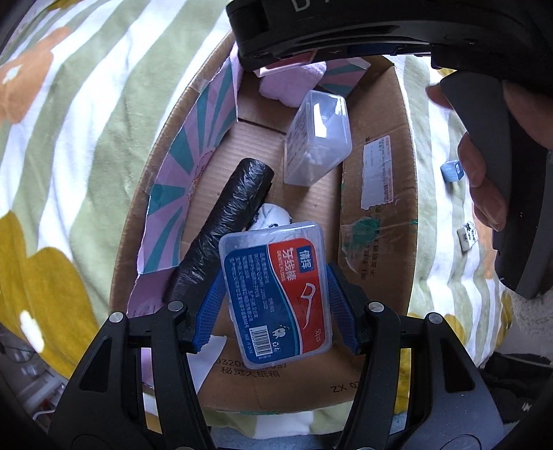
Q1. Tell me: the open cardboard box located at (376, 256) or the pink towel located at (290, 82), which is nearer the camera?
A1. open cardboard box

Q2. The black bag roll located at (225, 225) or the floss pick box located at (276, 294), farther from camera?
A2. black bag roll

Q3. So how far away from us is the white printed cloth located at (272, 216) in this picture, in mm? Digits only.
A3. 170

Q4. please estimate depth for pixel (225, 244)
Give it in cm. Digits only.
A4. 10.1

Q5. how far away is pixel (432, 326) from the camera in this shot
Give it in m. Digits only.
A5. 0.057

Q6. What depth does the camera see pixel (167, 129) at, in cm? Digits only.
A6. 9.3

